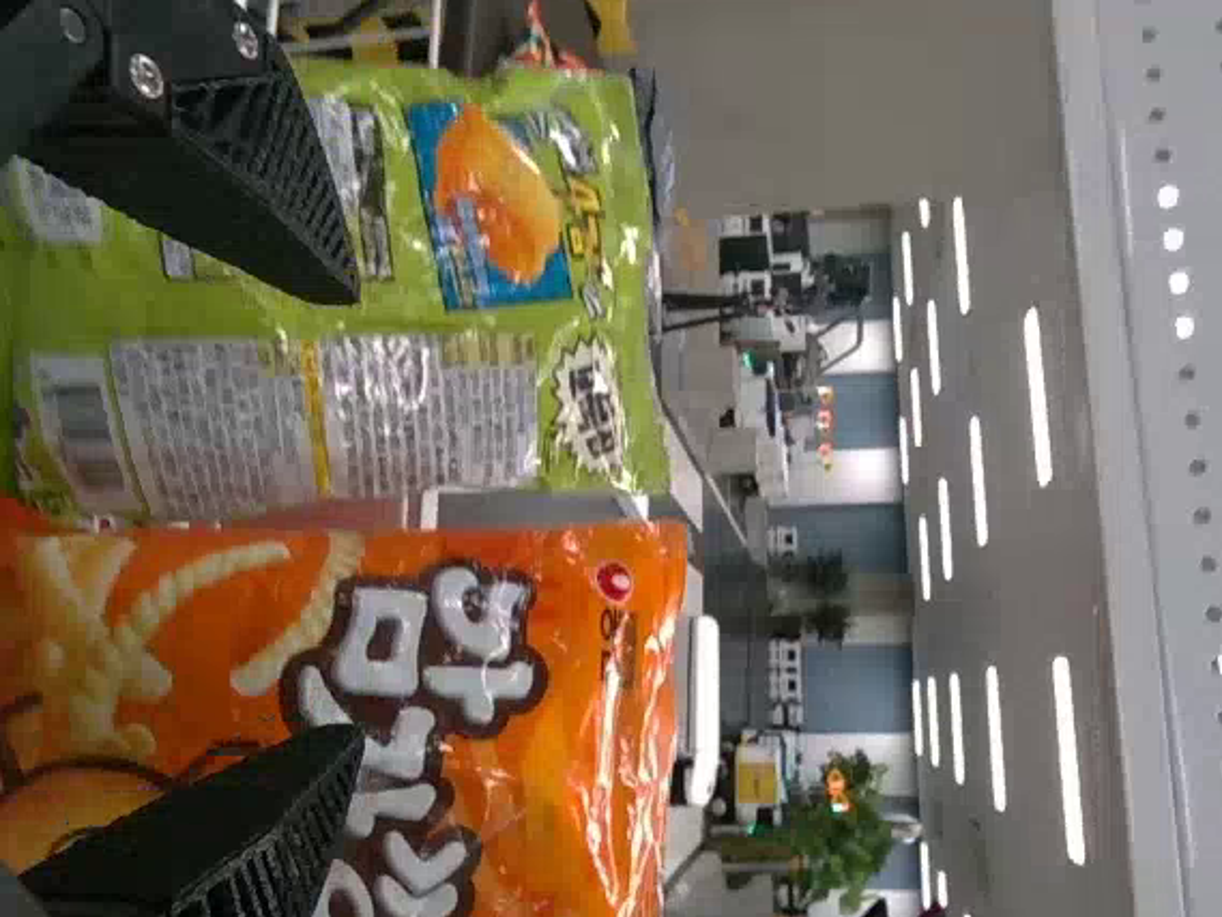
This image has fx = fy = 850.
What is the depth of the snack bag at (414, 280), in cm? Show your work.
Actual span ~ 19.5 cm
Endpoints: (14, 306), (644, 266)
Apparent span = sqrt((644 - 14)**2 + (306 - 266)**2) = 631 px
Depth = focal length * actual span / apparent span = 850 * 19.5 / 631 = 26.3 cm
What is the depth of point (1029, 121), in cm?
208.7
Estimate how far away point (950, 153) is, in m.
2.203
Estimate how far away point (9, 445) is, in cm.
25.2
